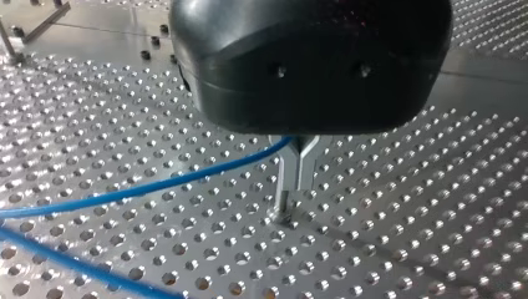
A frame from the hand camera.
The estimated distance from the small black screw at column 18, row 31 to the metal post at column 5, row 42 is 4.6 cm.
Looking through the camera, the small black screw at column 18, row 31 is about 39.7 cm away.
